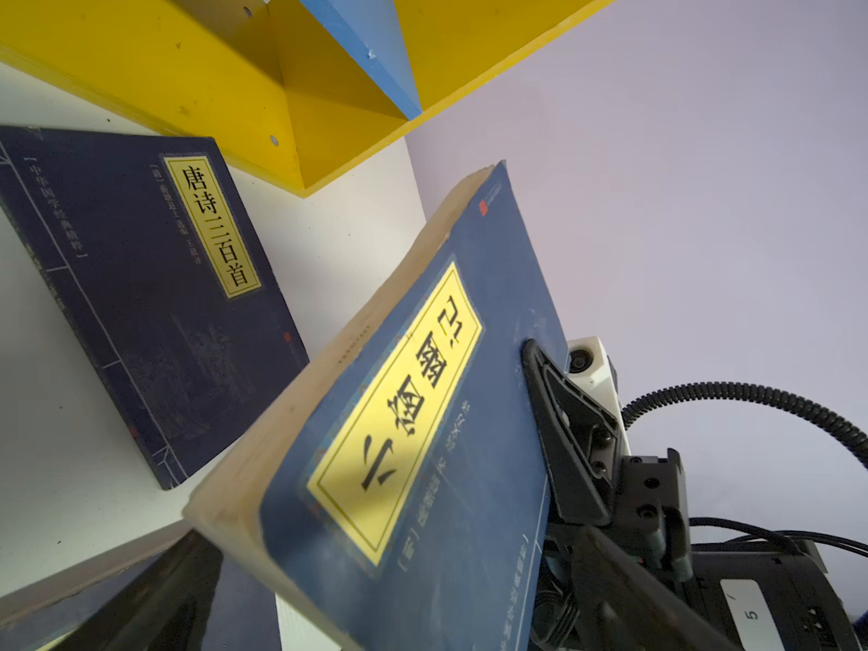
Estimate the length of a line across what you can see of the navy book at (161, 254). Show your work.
Physical span ≈ 13.9 cm
Opposite edges: (62, 311), (244, 208)
Span in pixels = √((244 − 62)² + (311 − 208)²) = 209 px
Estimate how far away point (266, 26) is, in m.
0.377
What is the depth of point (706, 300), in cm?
54.1
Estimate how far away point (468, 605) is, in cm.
10.9
